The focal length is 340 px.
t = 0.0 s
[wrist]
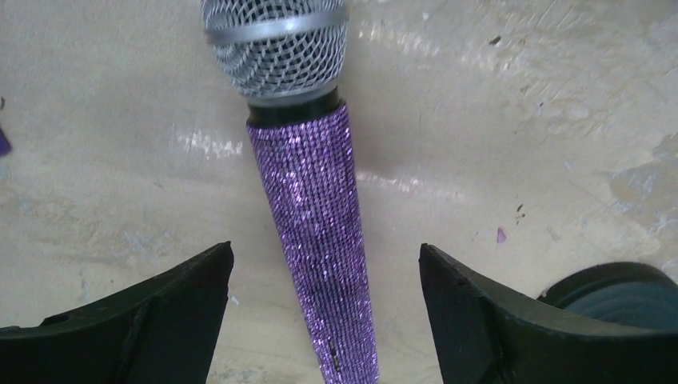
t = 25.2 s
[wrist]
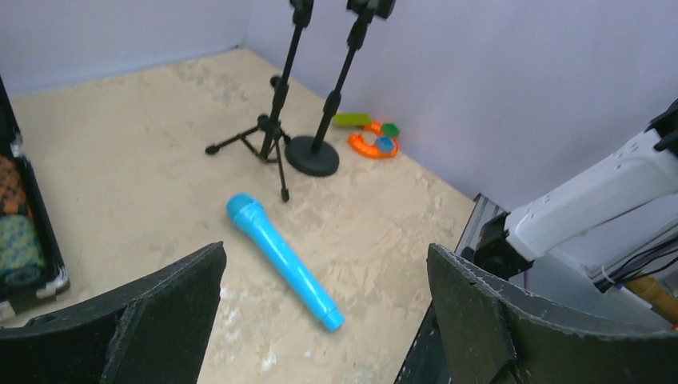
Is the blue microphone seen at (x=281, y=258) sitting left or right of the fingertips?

Left.

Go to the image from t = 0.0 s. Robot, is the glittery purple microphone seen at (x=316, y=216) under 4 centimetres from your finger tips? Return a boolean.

True

